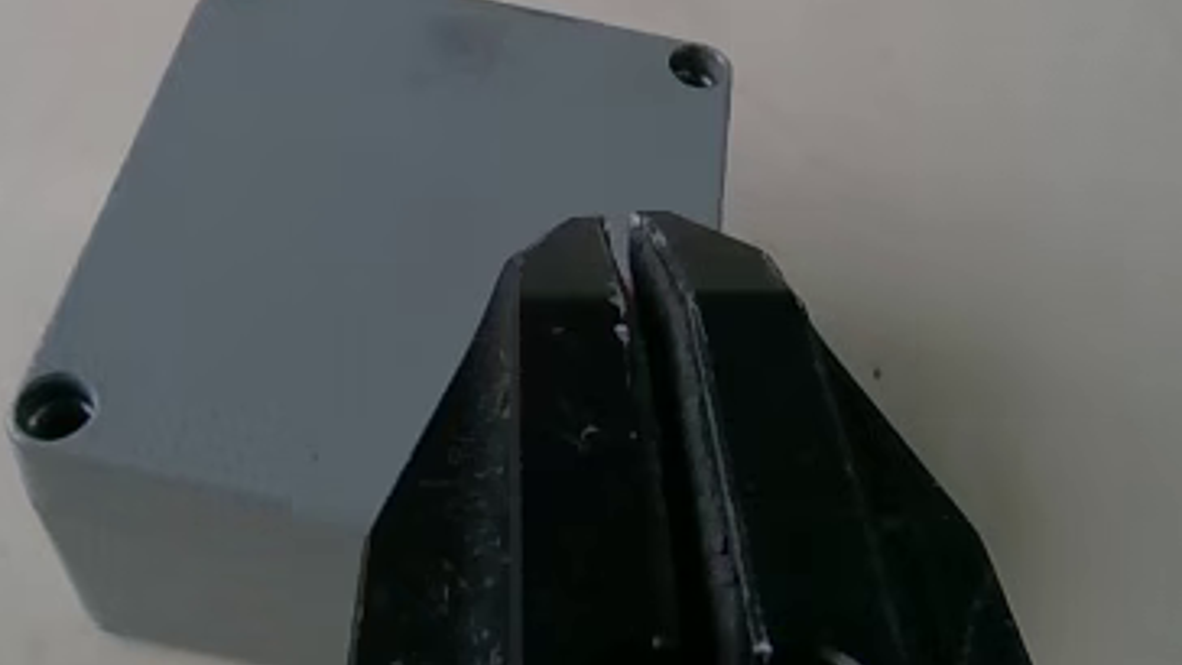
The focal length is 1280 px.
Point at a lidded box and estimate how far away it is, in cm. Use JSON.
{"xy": [375, 300], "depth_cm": 14.3}
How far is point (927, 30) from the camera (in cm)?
26.0
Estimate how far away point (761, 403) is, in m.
0.068
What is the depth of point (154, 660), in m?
0.168
